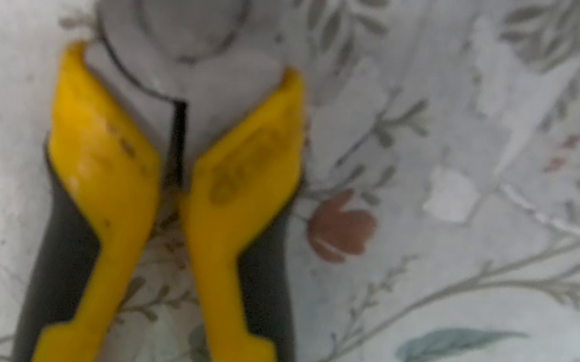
What depth does the camera see the spot at (368,312) at, in millimetres? Digits only.
91

What depth does the camera see the yellow-handled pliers near (84,354) at, in millimetres? Digits only.
59

What depth does the camera see the spot at (408,169) at, in millimetres? Digits only.
82

What depth does the camera see the spot at (328,261) at, in millimetres? Digits only.
85

